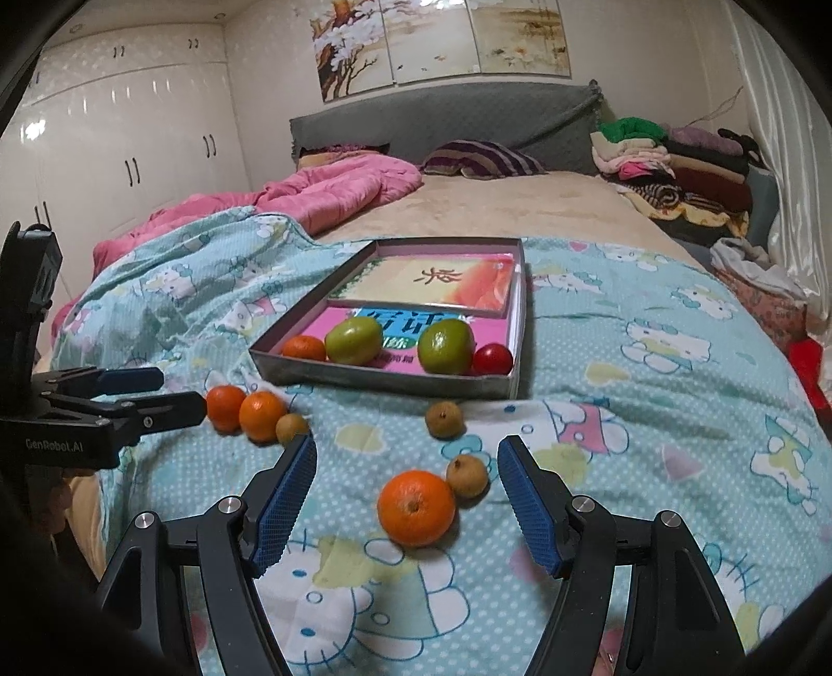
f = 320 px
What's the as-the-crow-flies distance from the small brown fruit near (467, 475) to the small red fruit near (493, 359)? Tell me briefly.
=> About 4 inches.
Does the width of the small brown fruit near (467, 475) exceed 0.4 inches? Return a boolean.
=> True
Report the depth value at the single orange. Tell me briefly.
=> Close to 6 inches.
